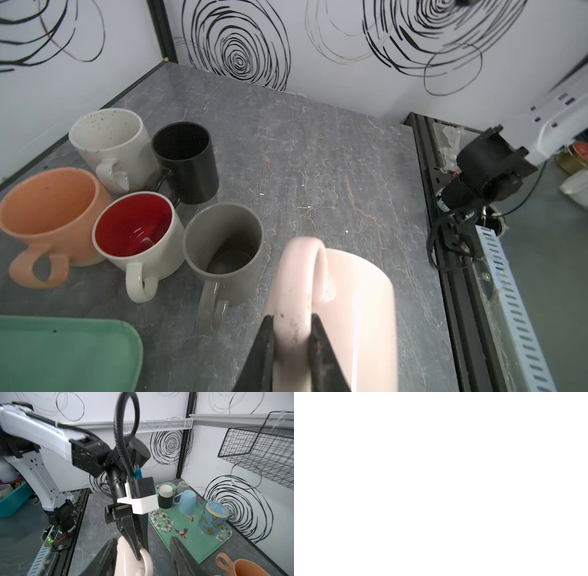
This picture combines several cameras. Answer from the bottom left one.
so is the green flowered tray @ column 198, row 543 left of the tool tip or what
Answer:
No.
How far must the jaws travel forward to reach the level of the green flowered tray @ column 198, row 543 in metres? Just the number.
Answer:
0.211
